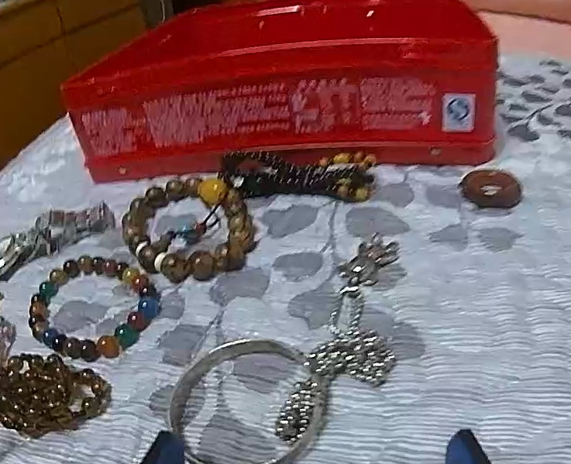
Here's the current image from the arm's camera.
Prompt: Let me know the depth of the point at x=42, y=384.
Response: Approximately 14.8 cm.

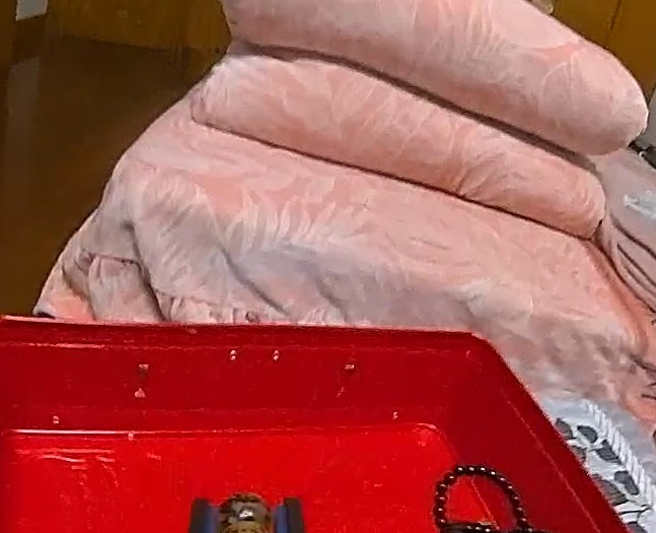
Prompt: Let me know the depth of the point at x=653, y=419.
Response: Approximately 77.7 cm.

